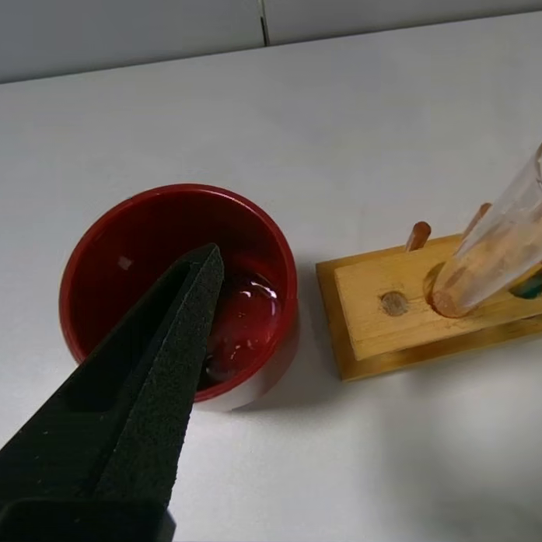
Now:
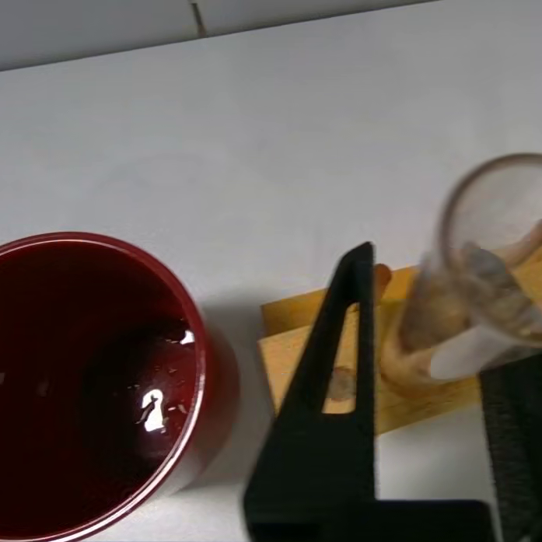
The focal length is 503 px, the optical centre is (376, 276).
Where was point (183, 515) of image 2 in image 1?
[246, 430]
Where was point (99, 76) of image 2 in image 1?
[181, 76]
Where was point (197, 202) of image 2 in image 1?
[263, 181]
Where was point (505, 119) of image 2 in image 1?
[521, 121]
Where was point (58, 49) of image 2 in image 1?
[149, 53]
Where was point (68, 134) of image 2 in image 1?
[156, 122]
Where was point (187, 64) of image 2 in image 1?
[254, 68]
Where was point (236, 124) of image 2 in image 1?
[294, 118]
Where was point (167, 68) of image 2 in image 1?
[238, 71]
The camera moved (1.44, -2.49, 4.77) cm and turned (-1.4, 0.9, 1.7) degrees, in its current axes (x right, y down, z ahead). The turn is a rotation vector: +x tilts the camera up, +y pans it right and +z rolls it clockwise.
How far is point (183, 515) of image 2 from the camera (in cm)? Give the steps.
In image 1: (246, 430)
Lens distortion: small
With the camera's turn undone = (246, 430) rotated by (1.4, -0.9, -1.7) degrees = (243, 421)
Shift in y = 421 - 515 = -94 px
Pixels from centre = 421 - 276 = 145 px
Depth = (focal length * move down - pixels from centre * move ahead) / shift = (503 * (-2.49) - 145 * 4.77) / (-94) = (-1252.47 - 691.65) / (-94) = -1944.12 / (-94) = 20.7 cm
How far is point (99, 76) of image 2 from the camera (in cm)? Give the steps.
In image 1: (181, 76)
Lens distortion: small
With the camera's turn undone = (181, 76) rotated by (1.4, -0.9, -1.7) degrees = (164, 66)
Shift in x = 164 - 99 = 65 px
Pixels from centre = 164 - 376 = -212 px
Depth = (focal length * move right - pixels from centre * move ahead) / shift = (503 * 1.44 - (-212) * 4.77) / 65 = (724.32 - (-1011.24)) / 65 = 1735.56 / 65 = 26.7 cm
